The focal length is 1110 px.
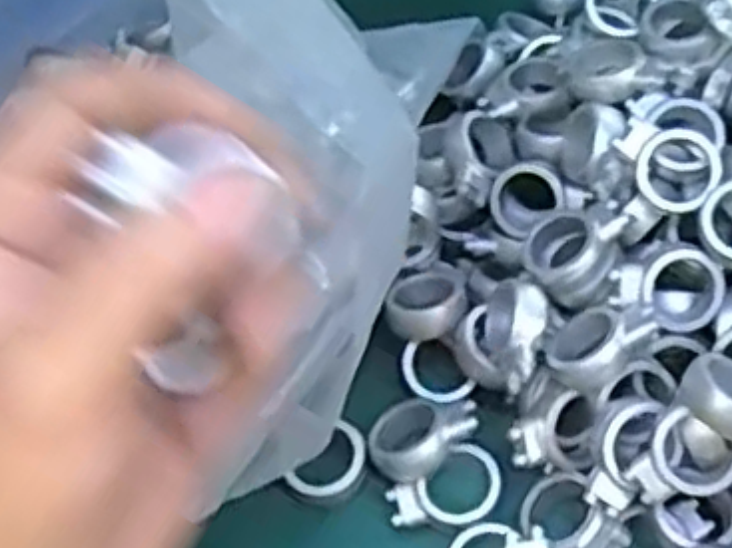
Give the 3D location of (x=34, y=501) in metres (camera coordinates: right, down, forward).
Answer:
(-0.058, 0.040, 0.210)

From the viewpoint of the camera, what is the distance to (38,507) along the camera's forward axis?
0.211m

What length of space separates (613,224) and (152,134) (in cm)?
16.2

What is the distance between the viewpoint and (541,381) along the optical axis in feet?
1.107

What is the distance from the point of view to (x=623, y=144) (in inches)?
13.15

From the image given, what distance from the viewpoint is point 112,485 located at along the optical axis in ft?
0.727

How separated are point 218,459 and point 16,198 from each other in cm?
11.1

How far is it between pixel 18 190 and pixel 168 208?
0.037 meters

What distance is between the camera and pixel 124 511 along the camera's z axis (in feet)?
0.759

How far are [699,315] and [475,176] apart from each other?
87 mm

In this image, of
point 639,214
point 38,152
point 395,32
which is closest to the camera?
point 38,152

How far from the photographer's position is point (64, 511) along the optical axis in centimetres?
21.5

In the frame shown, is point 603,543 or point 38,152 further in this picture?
point 603,543

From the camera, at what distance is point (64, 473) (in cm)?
20.9

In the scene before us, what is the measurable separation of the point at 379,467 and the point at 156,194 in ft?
0.513

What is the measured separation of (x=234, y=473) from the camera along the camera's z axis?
0.317m

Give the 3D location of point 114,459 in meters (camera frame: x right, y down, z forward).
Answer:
(-0.047, 0.034, 0.218)

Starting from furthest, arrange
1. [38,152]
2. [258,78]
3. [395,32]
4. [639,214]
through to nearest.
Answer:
[395,32] → [639,214] → [258,78] → [38,152]

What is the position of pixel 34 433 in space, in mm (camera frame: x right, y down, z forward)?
(-57, 27, 202)

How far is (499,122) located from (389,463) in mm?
120

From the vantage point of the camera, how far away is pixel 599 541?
1.026 feet

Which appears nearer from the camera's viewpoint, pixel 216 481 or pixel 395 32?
pixel 216 481
